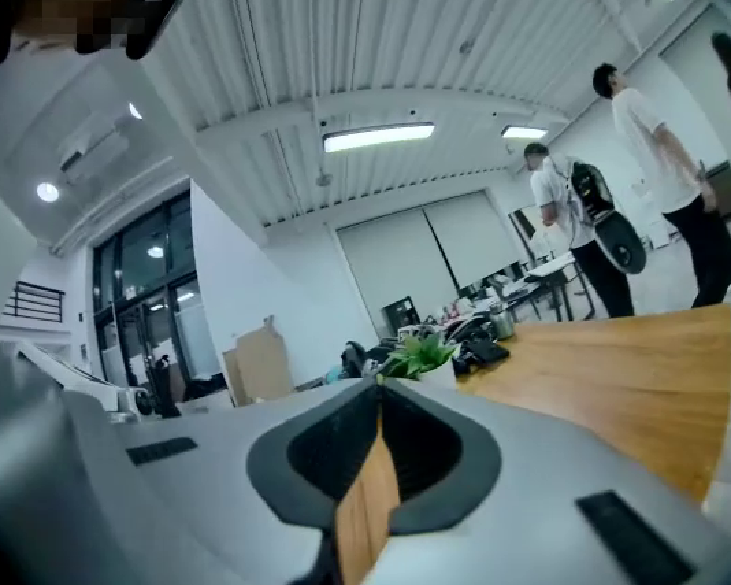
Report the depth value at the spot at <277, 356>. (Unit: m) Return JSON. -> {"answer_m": 2.85}
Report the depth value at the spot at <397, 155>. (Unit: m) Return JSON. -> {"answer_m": 2.57}
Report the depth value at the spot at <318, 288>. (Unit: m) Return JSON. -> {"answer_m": 3.22}
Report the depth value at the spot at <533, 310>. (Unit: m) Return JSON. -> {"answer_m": 2.86}
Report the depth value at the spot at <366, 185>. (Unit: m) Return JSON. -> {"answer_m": 3.11}
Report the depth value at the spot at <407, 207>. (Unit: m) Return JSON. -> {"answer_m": 3.55}
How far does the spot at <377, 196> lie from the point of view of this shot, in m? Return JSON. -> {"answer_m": 3.46}
